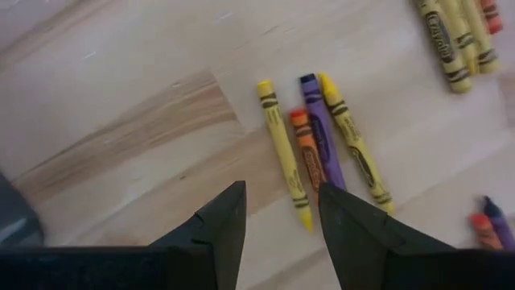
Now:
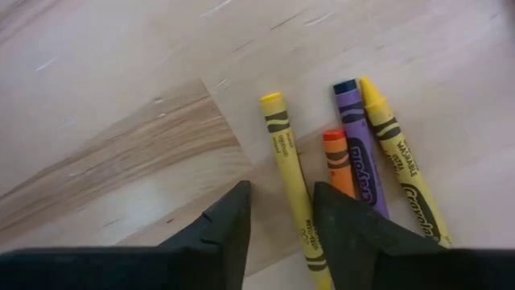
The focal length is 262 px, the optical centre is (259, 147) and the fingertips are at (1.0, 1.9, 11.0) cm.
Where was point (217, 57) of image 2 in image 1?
[222, 54]
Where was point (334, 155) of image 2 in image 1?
[299, 126]
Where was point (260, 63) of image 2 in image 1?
[253, 59]
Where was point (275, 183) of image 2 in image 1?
[265, 146]
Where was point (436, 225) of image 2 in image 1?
[371, 174]
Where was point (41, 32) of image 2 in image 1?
[87, 30]
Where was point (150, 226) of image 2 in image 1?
[167, 182]
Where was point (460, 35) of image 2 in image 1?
[387, 43]
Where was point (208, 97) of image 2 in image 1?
[215, 83]
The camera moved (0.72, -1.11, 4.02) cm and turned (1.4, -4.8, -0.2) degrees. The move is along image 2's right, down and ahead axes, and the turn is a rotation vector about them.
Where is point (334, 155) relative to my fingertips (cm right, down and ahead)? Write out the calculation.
Match in image 1: (299, 126)
Lens distortion: small
Corrected for the turn = (299, 126) rotated by (-1.4, 4.8, 0.2) degrees = (322, 132)
Parallax in y = 132 - 155 = -23 px
Pixels from centre = 132 - 147 = -15 px
Depth = (focal length * move down - pixels from centre * move ahead) / parallax = (262 * (-1.11) - (-15) * 4.02) / (-23) = (-290.82 - (-60.3)) / (-23) = -230.52 / (-23) = 10.0 cm
Right of the camera = (x - centre x) * depth / focal length = (334 - 259) * 10.0 / 262 = 2.9 cm
Down from the camera = (y - centre y) * depth / focal length = (155 - 147) * 10.0 / 262 = 0.3 cm
Offset = (right, down, depth) - fingertips = (2.9, 0.3, 10.0) - (1.0, 1.9, 11.0) = (1.9, -1.6, -1.0) cm
Would closing now pinch that exact spot? no
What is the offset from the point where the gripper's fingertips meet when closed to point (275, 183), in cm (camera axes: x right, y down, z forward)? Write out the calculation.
Match in image 1: (265, 146)
Lens distortion: small
Corrected for the turn = (265, 146) rotated by (-1.4, 4.8, 0.2) degrees = (287, 152)
Parallax in y = 152 - 183 = -31 px
Pixels from centre = 152 - 147 = 5 px
Depth = (focal length * move down - pixels from centre * move ahead) / parallax = (262 * (-1.11) - 5 * 4.02) / (-31) = (-290.82 - 20.1) / (-31) = -310.92 / (-31) = 10.0 cm
Right of the camera = (x - centre x) * depth / focal length = (275 - 259) * 10.0 / 262 = 0.6 cm
Down from the camera = (y - centre y) * depth / focal length = (183 - 147) * 10.0 / 262 = 1.4 cm
Offset = (right, down, depth) - fingertips = (0.6, 1.4, 10.0) - (1.0, 1.9, 11.0) = (-0.4, -0.5, -1.0) cm
Would closing now pinch that exact spot? yes
